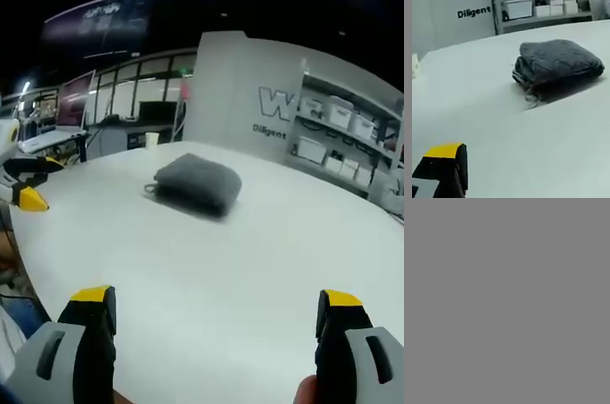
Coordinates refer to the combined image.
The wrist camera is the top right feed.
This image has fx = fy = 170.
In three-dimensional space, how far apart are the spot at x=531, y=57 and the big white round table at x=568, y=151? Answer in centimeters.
20.6
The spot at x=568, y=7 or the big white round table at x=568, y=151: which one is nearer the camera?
big white round table at x=568, y=151
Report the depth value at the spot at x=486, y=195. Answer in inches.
7.6
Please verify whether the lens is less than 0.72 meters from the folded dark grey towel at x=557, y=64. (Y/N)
Y
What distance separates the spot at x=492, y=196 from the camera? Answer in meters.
0.190
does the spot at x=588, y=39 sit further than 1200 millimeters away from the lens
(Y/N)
N
